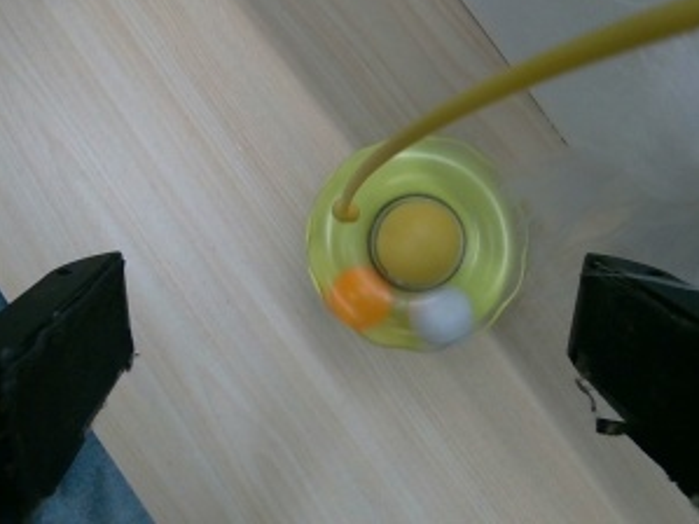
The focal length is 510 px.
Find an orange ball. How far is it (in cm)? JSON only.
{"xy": [358, 295], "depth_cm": 19.9}
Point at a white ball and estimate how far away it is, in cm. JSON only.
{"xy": [443, 319], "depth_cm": 19.5}
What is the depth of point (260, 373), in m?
0.253
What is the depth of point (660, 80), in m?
0.234
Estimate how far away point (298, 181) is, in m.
0.253
